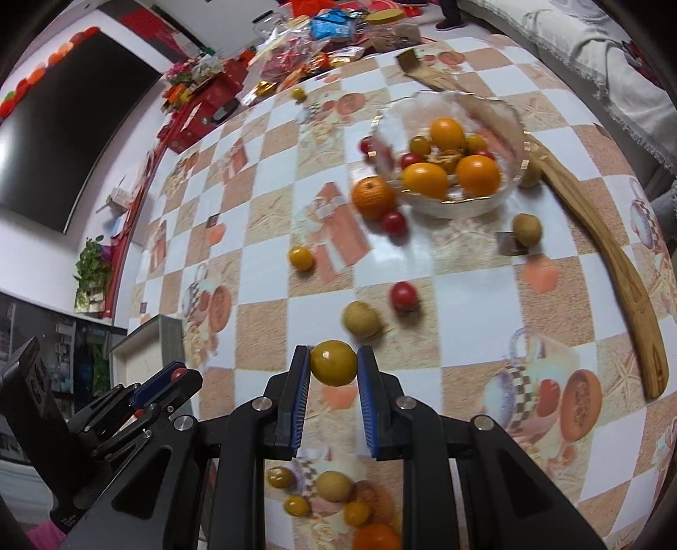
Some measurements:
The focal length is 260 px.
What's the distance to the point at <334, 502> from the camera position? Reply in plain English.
Seen from the camera, the point at <334, 502> lies at a depth of 16.3 cm.

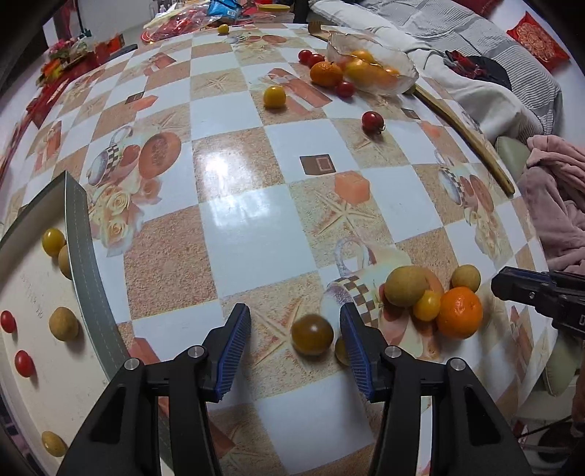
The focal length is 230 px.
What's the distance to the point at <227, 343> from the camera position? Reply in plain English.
Seen from the camera, the point at <227, 343> lies at a depth of 8.2 cm.

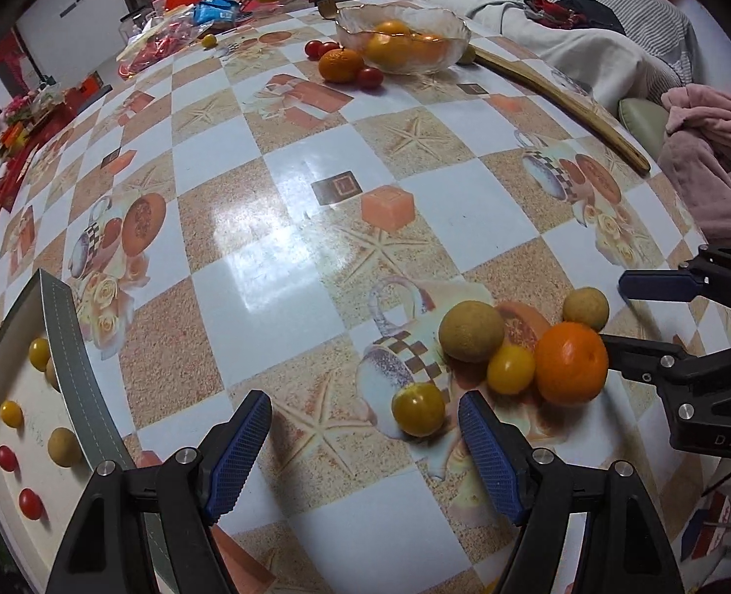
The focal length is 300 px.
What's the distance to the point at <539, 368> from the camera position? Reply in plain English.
Seen from the camera, the point at <539, 368> lies at a depth of 11.2 cm.

